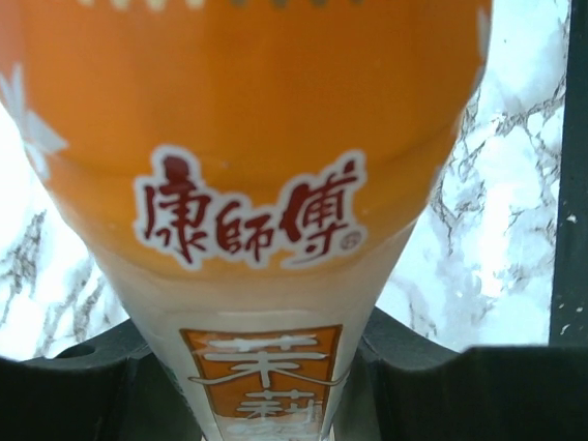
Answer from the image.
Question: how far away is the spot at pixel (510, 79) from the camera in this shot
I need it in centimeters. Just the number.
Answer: 29.0

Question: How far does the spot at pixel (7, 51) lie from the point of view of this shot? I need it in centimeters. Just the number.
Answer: 4.0

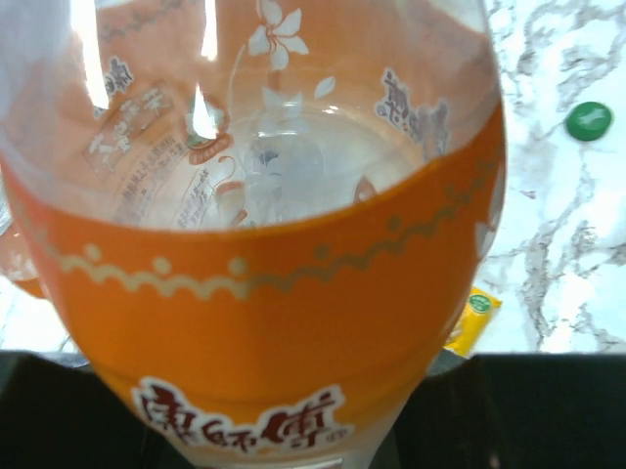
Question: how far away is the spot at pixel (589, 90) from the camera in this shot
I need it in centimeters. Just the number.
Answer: 31.8

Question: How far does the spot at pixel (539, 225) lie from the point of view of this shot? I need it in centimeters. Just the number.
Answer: 29.5

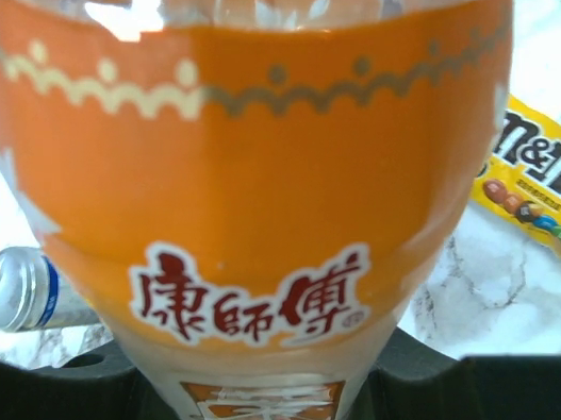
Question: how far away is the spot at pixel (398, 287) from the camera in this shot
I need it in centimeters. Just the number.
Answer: 5.7

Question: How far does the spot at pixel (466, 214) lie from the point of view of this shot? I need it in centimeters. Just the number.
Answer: 25.2

